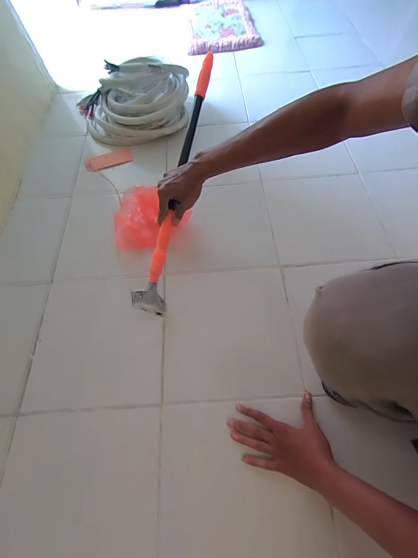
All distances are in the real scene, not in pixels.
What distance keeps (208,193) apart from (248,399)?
1.863 feet

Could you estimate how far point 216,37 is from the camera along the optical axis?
1.039m

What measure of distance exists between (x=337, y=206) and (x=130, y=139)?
0.720 metres

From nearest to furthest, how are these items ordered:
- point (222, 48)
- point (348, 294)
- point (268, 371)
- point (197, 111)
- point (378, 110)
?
point (348, 294), point (378, 110), point (268, 371), point (197, 111), point (222, 48)

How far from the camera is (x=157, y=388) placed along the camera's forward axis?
504 millimetres

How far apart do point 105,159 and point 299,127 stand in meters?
0.663

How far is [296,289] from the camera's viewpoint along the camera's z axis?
592mm

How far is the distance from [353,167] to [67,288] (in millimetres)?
884

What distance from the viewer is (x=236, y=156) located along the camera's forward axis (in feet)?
1.443

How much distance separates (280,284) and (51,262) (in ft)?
2.025

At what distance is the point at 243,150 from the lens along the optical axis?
0.428 metres

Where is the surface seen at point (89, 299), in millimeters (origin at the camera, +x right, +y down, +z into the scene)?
(-300, 51, 592)

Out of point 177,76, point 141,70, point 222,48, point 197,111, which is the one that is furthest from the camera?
point 222,48

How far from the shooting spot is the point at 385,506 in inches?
11.59

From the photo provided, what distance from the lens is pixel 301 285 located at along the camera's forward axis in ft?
1.945

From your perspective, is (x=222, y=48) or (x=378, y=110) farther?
(x=222, y=48)

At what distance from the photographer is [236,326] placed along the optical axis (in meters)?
0.588

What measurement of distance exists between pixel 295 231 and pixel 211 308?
1.270 ft

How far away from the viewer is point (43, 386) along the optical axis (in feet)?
1.648

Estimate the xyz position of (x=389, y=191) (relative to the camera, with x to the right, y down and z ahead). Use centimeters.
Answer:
(55.0, -26.7, 71.9)

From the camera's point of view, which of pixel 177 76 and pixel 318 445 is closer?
pixel 318 445

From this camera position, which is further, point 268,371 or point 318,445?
point 268,371

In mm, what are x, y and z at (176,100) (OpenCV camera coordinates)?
(-104, -571, 759)
